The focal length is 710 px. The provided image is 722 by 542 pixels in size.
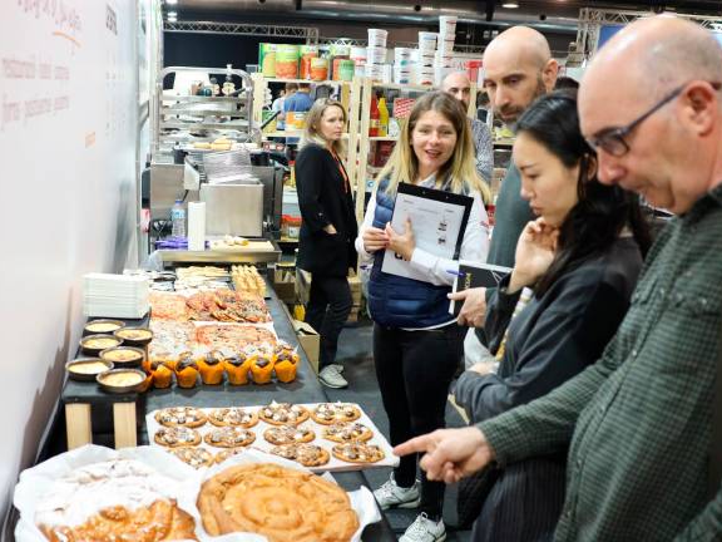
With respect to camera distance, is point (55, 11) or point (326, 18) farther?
point (326, 18)

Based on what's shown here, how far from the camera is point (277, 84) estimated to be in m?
17.4

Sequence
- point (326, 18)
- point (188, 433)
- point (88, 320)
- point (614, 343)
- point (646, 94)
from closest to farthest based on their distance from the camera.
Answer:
point (646, 94), point (614, 343), point (188, 433), point (88, 320), point (326, 18)

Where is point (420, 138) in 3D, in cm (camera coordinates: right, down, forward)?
(25, -56, 299)

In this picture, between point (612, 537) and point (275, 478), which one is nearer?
point (612, 537)

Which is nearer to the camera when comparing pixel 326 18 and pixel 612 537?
pixel 612 537

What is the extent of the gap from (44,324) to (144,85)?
478 cm

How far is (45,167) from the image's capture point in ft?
7.47

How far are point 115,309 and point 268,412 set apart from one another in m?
0.84

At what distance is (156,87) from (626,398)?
552 centimetres

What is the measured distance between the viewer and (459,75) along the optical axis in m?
4.72

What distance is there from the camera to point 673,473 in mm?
1173

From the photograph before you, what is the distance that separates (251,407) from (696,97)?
1.85 m

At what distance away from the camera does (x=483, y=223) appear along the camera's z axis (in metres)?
2.99

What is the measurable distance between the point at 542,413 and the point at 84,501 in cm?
110

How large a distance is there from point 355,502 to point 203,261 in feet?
9.27

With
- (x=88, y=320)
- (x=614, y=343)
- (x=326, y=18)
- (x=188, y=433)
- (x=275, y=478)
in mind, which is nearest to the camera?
(x=614, y=343)

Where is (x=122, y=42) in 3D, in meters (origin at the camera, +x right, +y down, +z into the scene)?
(-1.50, -1.44, 4.49)

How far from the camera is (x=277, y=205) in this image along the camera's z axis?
531 centimetres

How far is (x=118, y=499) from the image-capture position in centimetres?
173

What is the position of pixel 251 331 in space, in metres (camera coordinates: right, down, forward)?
(-0.48, 0.27, 3.15)

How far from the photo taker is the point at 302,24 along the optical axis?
1677cm

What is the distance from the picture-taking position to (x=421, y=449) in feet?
5.36
